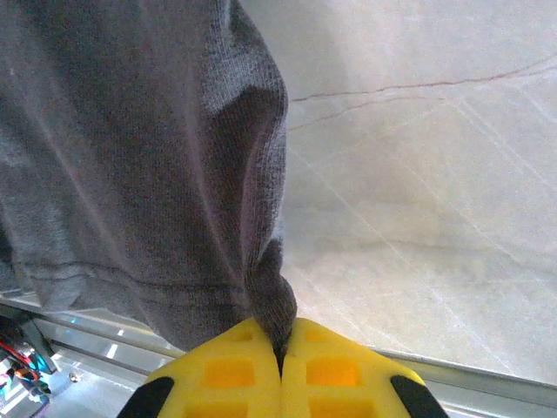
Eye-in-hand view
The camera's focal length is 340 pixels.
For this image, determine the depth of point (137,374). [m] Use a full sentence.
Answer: Point (137,374) appears at a camera distance of 0.248m.
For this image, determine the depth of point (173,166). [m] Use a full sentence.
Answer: Point (173,166) appears at a camera distance of 0.120m.
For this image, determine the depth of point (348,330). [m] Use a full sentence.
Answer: Point (348,330) appears at a camera distance of 0.131m.
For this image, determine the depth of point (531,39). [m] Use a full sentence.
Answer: Point (531,39) appears at a camera distance of 0.070m.
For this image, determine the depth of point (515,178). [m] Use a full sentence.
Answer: Point (515,178) appears at a camera distance of 0.082m.
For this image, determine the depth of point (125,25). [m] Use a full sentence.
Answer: Point (125,25) appears at a camera distance of 0.105m.
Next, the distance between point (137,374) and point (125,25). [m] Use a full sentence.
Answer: The 3D distance between point (137,374) and point (125,25) comes to 0.233m.
